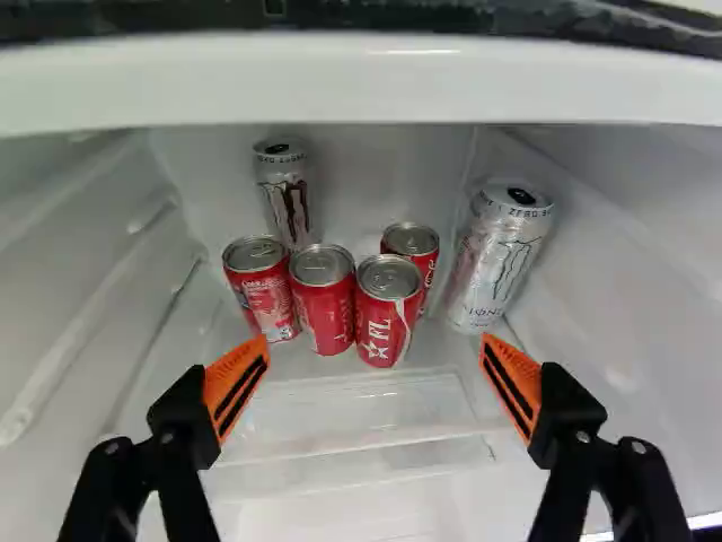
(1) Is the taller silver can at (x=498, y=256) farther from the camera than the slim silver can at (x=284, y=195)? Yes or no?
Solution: no
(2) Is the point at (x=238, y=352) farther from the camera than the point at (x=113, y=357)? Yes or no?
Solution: no
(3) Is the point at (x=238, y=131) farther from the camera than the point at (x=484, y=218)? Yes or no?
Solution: yes
